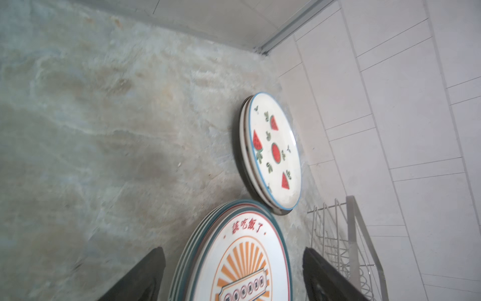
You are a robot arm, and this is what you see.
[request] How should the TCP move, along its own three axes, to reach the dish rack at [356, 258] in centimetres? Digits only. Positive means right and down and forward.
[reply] (+21.2, +17.6, +11.9)
